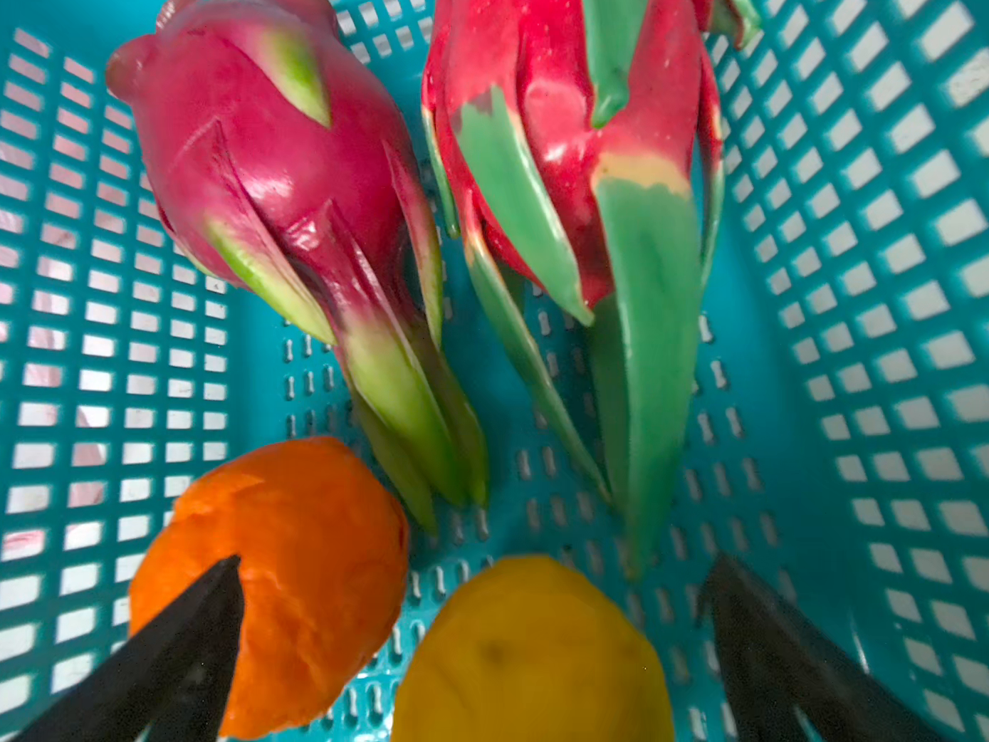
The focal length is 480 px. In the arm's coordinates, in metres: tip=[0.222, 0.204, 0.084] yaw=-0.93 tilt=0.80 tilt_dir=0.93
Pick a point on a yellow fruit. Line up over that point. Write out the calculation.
Yellow fruit: at (529, 651)
Spot straight below the gripper: (535, 531)
Offset right in the image ≈ 0.010 m
Offset up in the image ≈ -0.012 m
Image right, in the arm's axes = (cos(yaw), sin(yaw)) = (cos(-0.93), sin(-0.93)) = (0.598, -0.802)
Image up, in the arm's axes = (-sin(yaw), cos(yaw)) = (0.802, 0.598)
Move = offset right × image right + offset up × image up = 0.010 × (0.598, -0.802) + (-0.012) × (0.802, 0.598) = (-0.004, -0.015) m
Target = tip + move = (0.222, 0.204) + (-0.004, -0.015) = (0.218, 0.189) m
Length of the move = √((-0.004)² + (-0.015)²) = 0.016 m
Lined up before moving (within 0.02 m)? 0.016 < 0.02, so yes
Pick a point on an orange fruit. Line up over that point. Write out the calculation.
Orange fruit: at (300, 555)
Spot straight below the gripper: (535, 531)
Offset right in the image ≈ -0.049 m
Offset up in the image ≈ 0.001 m
Image right, in the arm's axes = (cos(yaw), sin(yaw)) = (cos(-0.93), sin(-0.93)) = (0.598, -0.802)
Image up, in the arm's axes = (-sin(yaw), cos(yaw)) = (0.802, 0.598)
Move = offset right × image right + offset up × image up = -0.049 × (0.598, -0.802) + 0.001 × (0.802, 0.598) = (-0.029, 0.040) m
Target = tip + move = (0.222, 0.204) + (-0.029, 0.040) = (0.193, 0.244) m
Length of the move = √((-0.029)² + 0.040²) = 0.049 m
Lined up before moving (within 0.02 m)? 0.049 ≥ 0.02, so no
